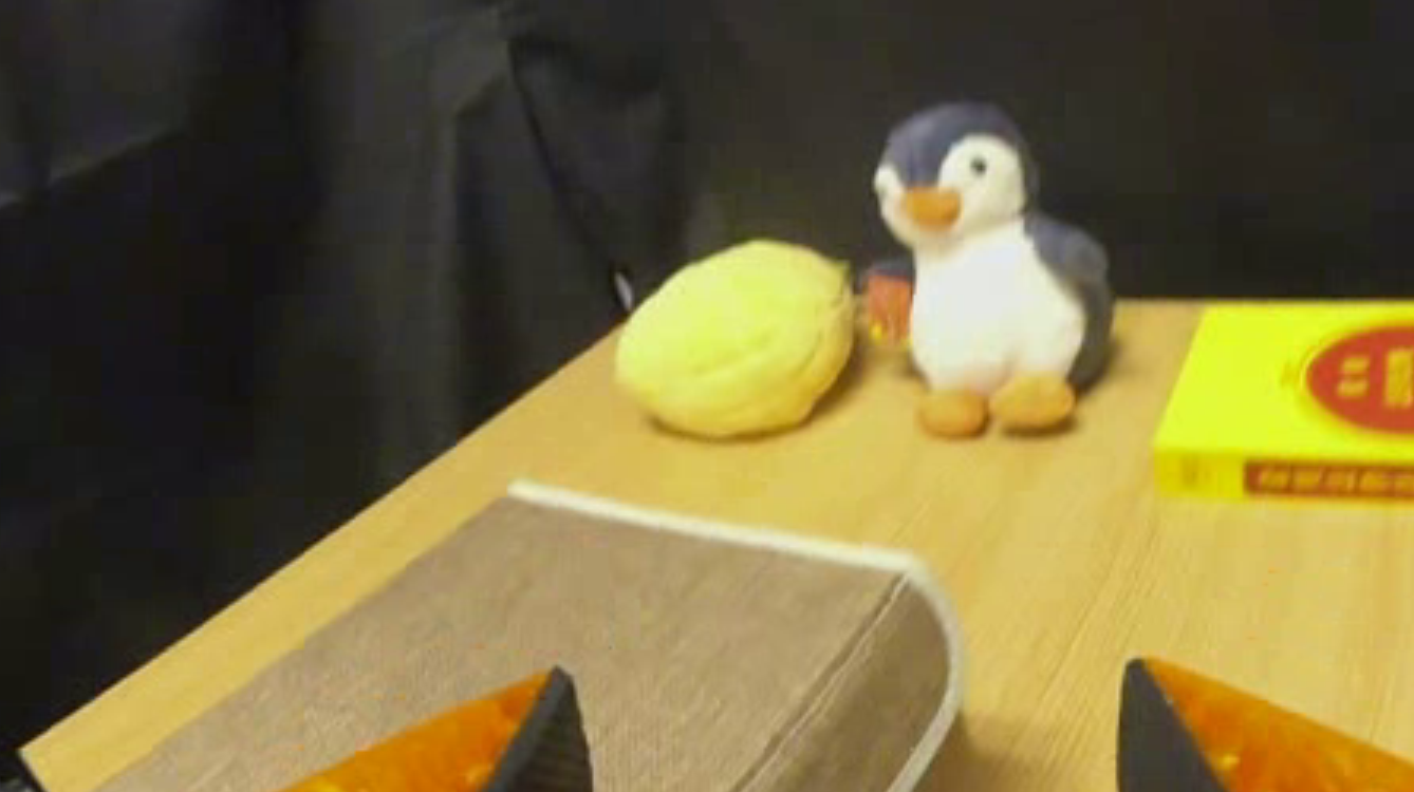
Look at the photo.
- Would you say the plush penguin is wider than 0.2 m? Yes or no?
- no
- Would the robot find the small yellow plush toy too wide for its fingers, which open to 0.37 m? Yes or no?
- no
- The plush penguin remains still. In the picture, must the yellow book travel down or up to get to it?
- up
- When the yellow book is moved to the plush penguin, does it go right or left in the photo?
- left
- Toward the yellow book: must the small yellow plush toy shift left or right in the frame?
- right
